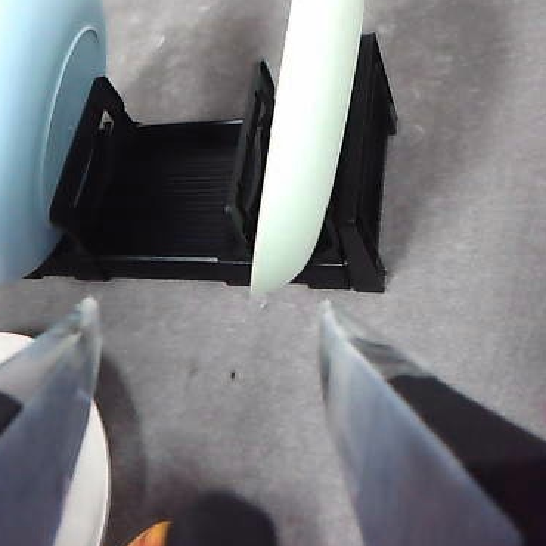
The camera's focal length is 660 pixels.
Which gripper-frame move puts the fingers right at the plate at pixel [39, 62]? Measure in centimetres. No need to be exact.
left by 8 centimetres; up by 2 centimetres; forward by 20 centimetres
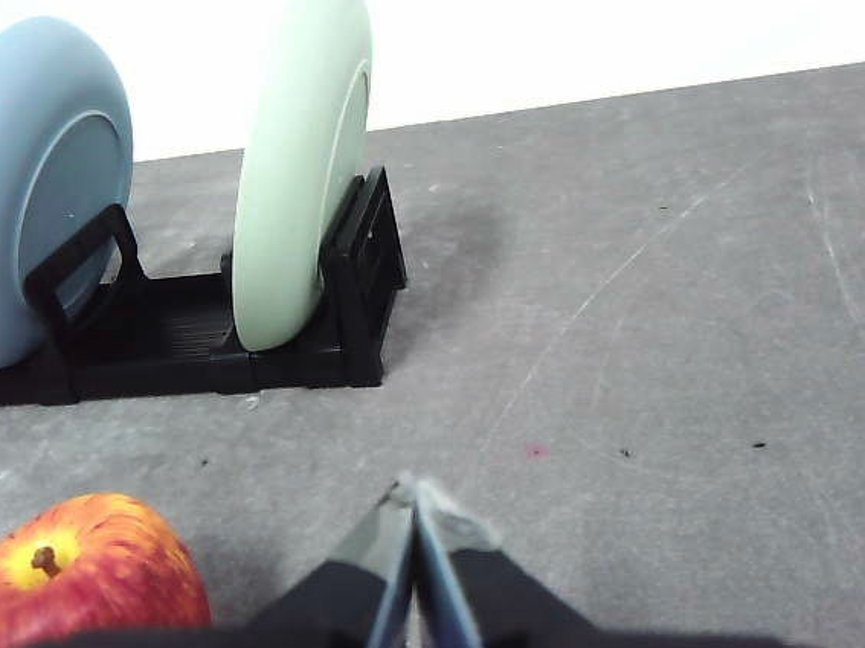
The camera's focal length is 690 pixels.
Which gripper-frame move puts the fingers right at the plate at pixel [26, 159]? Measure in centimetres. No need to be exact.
left by 18 centimetres; up by 4 centimetres; forward by 22 centimetres
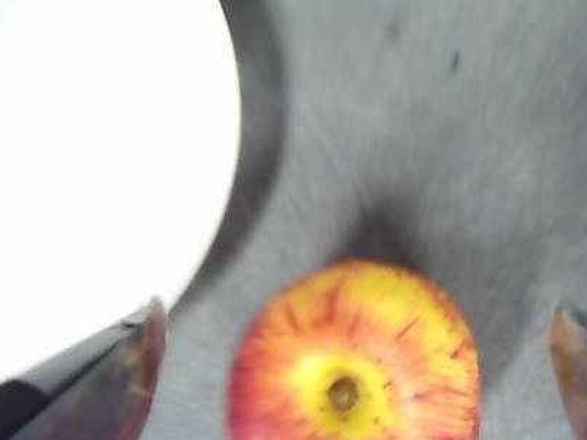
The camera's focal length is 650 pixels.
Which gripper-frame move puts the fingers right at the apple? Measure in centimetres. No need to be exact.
left by 0 centimetres; down by 3 centimetres; forward by 1 centimetre
